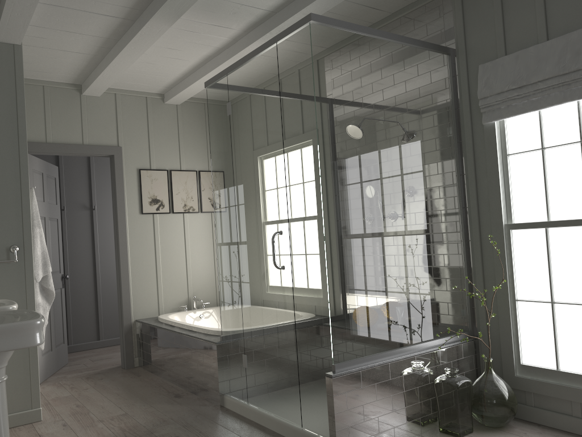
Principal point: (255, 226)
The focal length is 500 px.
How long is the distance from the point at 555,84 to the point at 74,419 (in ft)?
12.1

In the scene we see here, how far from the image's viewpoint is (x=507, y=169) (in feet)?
10.1

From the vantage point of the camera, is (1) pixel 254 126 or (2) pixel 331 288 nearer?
(2) pixel 331 288

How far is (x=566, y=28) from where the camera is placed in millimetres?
2731

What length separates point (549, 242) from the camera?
2.86 m

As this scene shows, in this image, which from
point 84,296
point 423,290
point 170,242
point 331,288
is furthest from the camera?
point 84,296

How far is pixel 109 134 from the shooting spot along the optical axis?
4985mm

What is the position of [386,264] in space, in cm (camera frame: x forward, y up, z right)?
(289, -22, 75)

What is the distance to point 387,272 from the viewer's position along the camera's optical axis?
2.89 m

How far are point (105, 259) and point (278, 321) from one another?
12.2ft

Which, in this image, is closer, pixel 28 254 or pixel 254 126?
pixel 254 126

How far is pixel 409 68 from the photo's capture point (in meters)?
3.10

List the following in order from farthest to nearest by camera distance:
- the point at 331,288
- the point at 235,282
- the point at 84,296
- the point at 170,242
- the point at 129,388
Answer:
1. the point at 84,296
2. the point at 170,242
3. the point at 129,388
4. the point at 235,282
5. the point at 331,288

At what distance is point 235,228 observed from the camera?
342 centimetres

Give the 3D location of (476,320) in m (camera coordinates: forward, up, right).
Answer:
(3.25, -0.61, 1.43)

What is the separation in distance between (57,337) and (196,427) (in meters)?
2.45

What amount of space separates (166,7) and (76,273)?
3.76 meters

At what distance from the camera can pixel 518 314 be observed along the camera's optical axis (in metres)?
3.03

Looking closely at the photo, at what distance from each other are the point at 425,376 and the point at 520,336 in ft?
2.11

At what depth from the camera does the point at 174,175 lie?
532 centimetres

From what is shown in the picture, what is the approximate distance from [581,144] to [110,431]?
10.8ft

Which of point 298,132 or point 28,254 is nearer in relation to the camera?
point 298,132

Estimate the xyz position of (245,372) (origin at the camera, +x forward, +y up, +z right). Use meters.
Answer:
(3.38, -0.98, -0.07)
